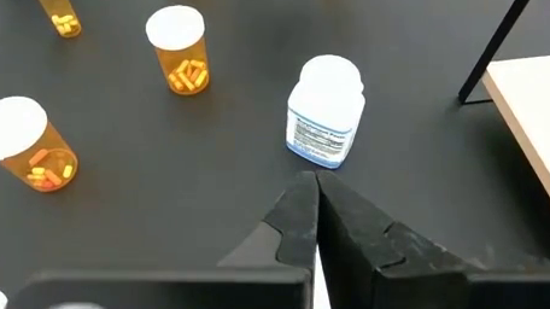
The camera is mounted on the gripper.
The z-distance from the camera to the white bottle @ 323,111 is 26 centimeters.
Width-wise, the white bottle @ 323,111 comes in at 5 centimeters.
